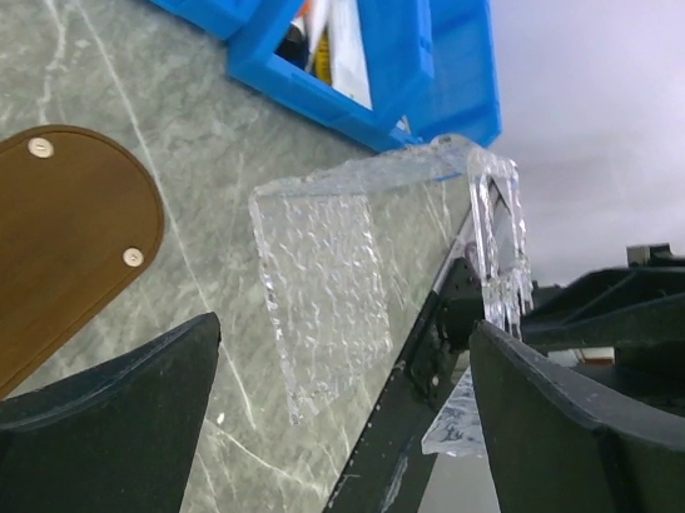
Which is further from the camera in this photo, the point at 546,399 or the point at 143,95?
the point at 143,95

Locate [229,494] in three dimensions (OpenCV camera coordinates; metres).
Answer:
(-0.082, 0.175, 0.355)

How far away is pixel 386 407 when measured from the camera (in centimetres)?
49.5

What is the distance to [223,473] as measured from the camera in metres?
0.355

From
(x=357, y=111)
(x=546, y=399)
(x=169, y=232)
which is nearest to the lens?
(x=546, y=399)

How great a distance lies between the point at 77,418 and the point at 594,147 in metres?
0.737

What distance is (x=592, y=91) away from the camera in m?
0.629

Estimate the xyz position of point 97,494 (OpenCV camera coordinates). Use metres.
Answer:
(-0.042, 0.041, 0.083)

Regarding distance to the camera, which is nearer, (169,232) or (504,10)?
(169,232)

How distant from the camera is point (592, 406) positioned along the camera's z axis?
79mm

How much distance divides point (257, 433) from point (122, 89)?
0.273 m

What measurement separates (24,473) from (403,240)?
522 mm

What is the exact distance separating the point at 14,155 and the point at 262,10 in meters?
0.201

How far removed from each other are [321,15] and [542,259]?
1.879ft

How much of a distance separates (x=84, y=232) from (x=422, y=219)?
0.408 meters

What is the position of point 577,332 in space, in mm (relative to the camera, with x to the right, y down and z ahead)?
(92, 29, 185)

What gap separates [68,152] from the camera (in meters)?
0.293

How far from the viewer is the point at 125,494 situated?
3.67 inches

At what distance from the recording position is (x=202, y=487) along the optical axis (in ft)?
1.119

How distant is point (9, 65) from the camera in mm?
303

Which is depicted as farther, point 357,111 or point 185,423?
point 357,111

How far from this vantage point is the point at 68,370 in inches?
11.63

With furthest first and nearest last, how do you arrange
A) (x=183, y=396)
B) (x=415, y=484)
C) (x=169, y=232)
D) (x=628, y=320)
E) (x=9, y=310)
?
(x=415, y=484)
(x=169, y=232)
(x=9, y=310)
(x=628, y=320)
(x=183, y=396)
